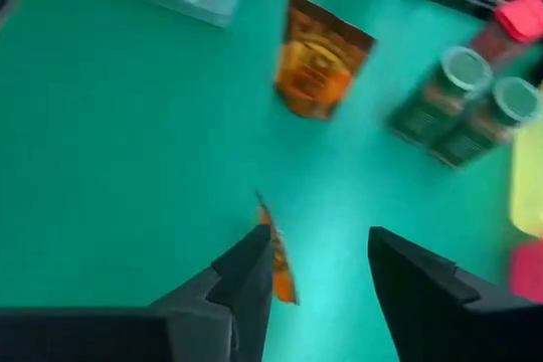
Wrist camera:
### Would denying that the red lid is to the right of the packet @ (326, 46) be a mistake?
yes

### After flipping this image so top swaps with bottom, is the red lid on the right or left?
right

